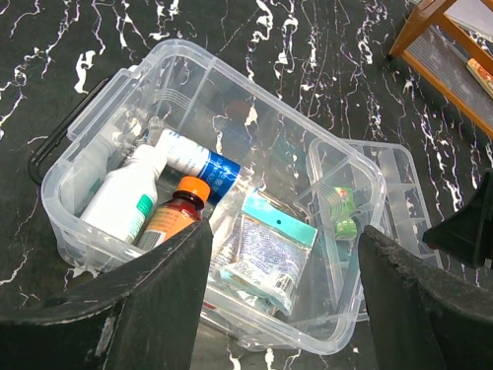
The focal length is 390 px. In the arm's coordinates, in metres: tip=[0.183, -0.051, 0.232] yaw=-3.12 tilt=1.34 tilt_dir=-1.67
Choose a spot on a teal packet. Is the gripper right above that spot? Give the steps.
Teal packet: pixel (276, 241)
Spot straight below the gripper: (164, 303)
Offset right in the image ≈ 0.082 m
Offset up in the image ≈ 0.054 m
Image right, in the arm's axes = (cos(yaw), sin(yaw)) = (cos(-3.12), sin(-3.12)) = (-1.000, -0.022)
Image up, in the arm's axes = (-sin(yaw), cos(yaw)) = (0.022, -1.000)
Move = offset right × image right + offset up × image up = 0.082 × (-1.000, -0.022) + 0.054 × (0.022, -1.000) = (-0.081, -0.056) m
Goal = tip + move = (0.183, -0.051) + (-0.081, -0.056) = (0.102, -0.107) m
Distance to move = √((-0.081)² + (-0.056)²) = 0.098 m
Lined up (within 0.02 m)? 0.098 ≥ 0.02, so no
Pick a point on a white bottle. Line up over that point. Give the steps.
White bottle: pixel (118, 209)
Spot straight below the gripper: (164, 303)
Offset right in the image ≈ -0.052 m
Offset up in the image ≈ 0.060 m
Image right, in the arm's axes = (cos(yaw), sin(yaw)) = (cos(-3.12), sin(-3.12)) = (-1.000, -0.022)
Image up, in the arm's axes = (-sin(yaw), cos(yaw)) = (0.022, -1.000)
Move = offset right × image right + offset up × image up = -0.052 × (-1.000, -0.022) + 0.060 × (0.022, -1.000) = (0.053, -0.059) m
Goal = tip + move = (0.183, -0.051) + (0.053, -0.059) = (0.236, -0.110) m
Distance to move = √(0.053² + (-0.059)²) = 0.079 m
Already lined up (within 0.02 m)? 0.079 ≥ 0.02, so no
